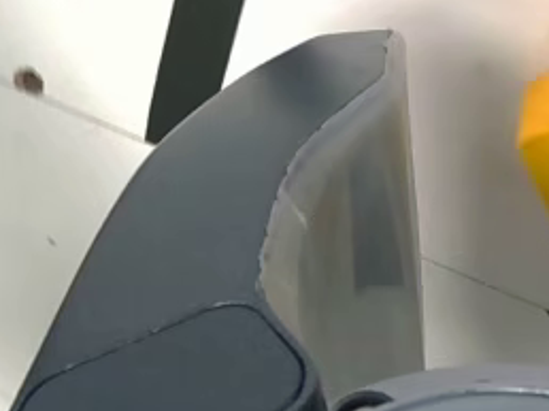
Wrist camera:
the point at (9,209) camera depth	0.294 m
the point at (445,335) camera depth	0.263 m
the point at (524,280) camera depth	0.246 m
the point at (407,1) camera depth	0.216 m
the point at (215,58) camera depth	0.243 m
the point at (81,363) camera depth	0.077 m
